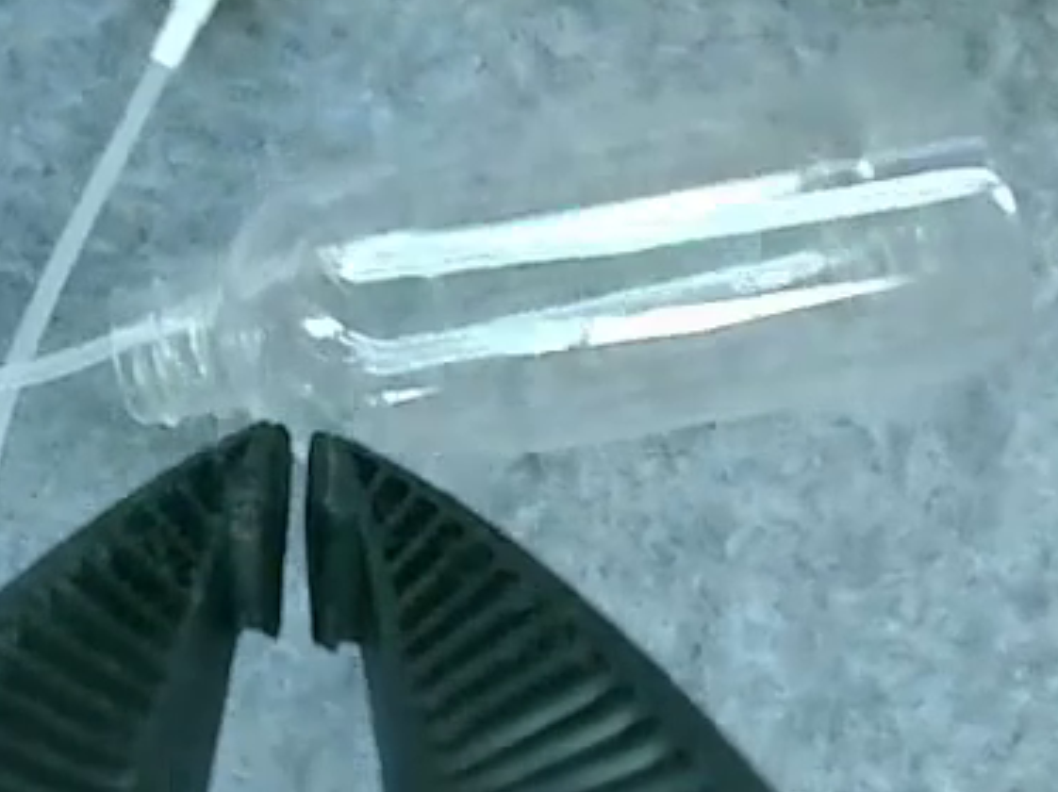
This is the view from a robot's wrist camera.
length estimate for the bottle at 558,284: 0.13 m
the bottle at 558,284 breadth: 0.05 m
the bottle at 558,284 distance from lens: 0.19 m
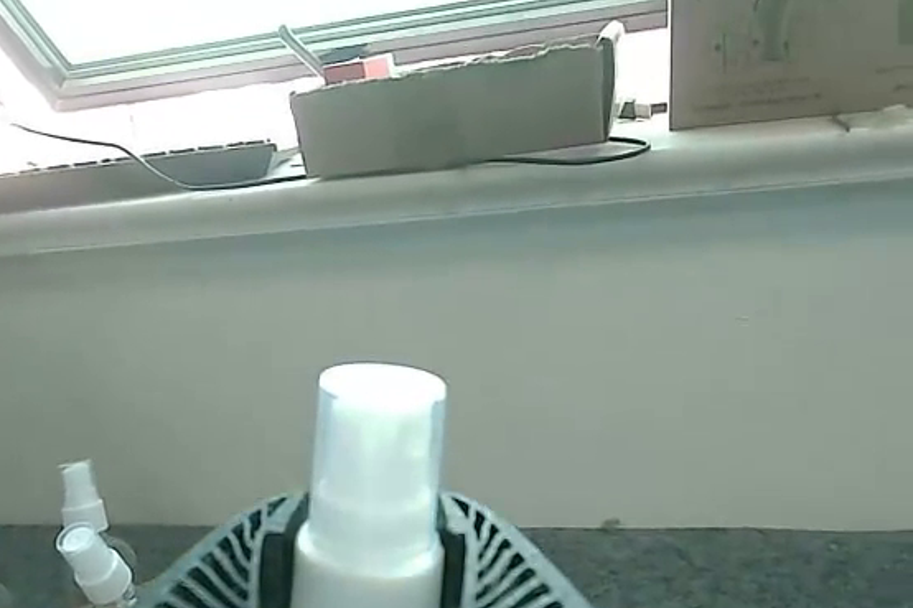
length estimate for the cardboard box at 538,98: 0.18 m
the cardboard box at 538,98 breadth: 0.05 m
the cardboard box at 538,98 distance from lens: 0.40 m
